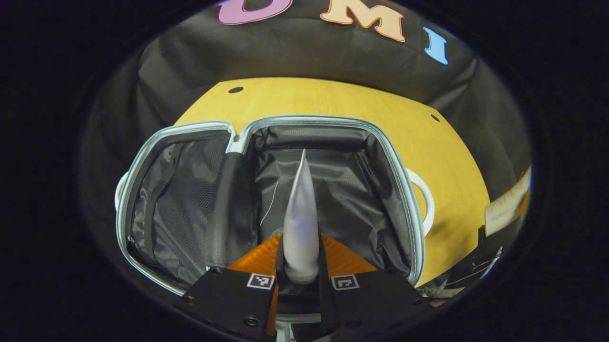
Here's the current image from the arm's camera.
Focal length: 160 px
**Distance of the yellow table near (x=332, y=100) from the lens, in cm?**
41.9cm

